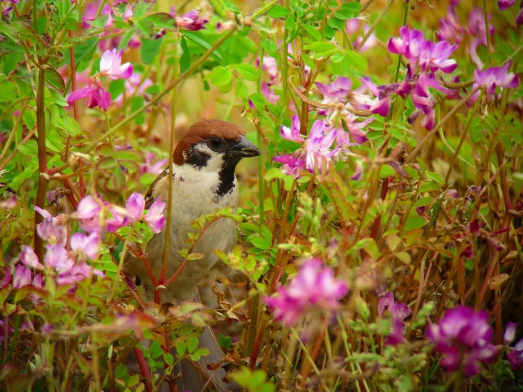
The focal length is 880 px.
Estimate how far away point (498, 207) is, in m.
0.403
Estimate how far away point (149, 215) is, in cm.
33.0
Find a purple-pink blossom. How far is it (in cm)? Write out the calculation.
Pixel: (307, 293)
Endpoints: (273, 310), (341, 279)
Size in pixels = sqrt((341 - 273)**2 + (310 - 279)**2) = 75 px
True size ~ 2.3 cm
Distance = focal length * true size / size in pixels = 880 * 2.3 / 75 = 27.0 cm
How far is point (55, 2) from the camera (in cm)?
34.8
